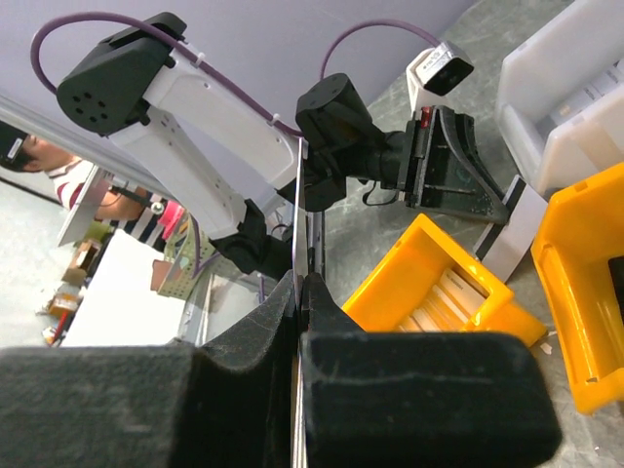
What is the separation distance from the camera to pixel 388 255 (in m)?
0.350

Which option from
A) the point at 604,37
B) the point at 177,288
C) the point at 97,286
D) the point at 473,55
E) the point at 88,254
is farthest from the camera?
the point at 88,254

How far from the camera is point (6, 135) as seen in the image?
35.55 inches

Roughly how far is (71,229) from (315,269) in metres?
0.791

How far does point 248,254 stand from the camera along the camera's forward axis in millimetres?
555

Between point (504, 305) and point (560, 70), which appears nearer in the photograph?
point (504, 305)

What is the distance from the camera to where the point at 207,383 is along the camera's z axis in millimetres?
36

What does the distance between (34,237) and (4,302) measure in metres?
0.557

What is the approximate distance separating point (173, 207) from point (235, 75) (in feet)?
3.311

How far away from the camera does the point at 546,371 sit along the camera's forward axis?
0.276 m

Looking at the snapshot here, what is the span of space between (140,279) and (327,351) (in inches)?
116.67

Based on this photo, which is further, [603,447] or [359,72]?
[359,72]

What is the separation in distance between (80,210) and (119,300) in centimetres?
183.7

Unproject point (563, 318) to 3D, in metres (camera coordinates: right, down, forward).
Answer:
(0.160, 0.057, 0.250)

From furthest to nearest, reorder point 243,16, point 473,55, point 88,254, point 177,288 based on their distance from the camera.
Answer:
point 88,254 > point 177,288 > point 243,16 > point 473,55

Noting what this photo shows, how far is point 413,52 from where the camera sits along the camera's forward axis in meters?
0.663

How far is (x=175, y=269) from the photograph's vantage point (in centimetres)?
102.9

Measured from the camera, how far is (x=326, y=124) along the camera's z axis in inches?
15.86

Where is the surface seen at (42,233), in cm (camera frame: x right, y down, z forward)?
(-216.4, 1.8, 296.2)

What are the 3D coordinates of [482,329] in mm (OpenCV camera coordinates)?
(107, 64, 250)

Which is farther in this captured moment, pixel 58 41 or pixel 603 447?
pixel 58 41

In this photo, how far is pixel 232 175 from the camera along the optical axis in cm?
87.8

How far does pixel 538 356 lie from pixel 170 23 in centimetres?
44.0
